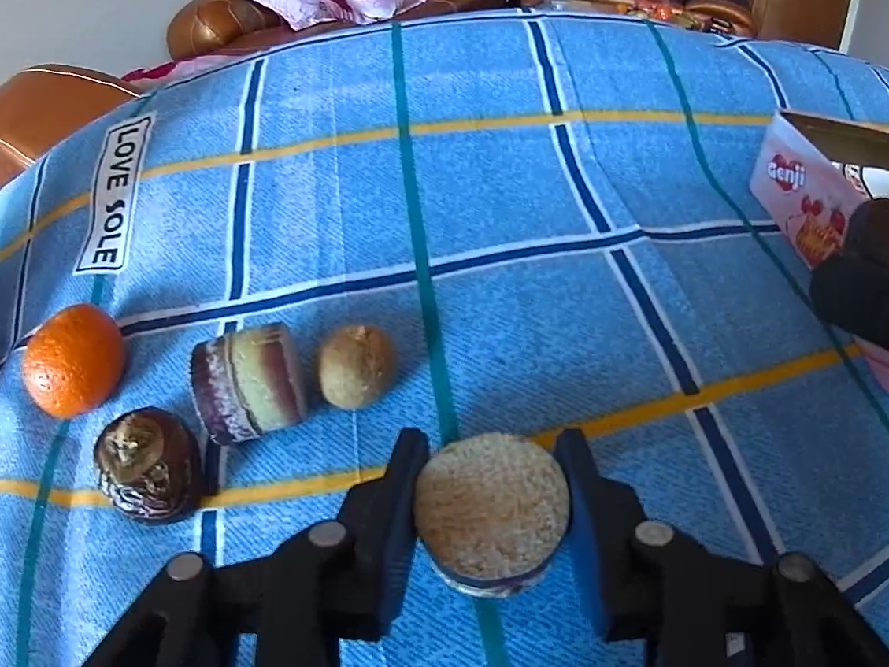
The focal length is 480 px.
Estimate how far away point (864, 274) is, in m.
0.090
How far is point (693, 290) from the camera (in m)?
0.178
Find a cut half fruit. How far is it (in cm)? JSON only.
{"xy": [493, 504], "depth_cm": 9.4}
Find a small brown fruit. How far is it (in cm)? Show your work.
Pixel: (357, 366)
Edge pixels: (357, 324), (357, 409)
Size in pixels = 409 - 324 = 85 px
True size: about 2.5 cm
Depth = focal length * true size / size in pixels = 480 * 2.5 / 85 = 14.1 cm
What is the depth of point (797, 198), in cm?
19.2
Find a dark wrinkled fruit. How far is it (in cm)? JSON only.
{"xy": [148, 476], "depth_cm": 10.7}
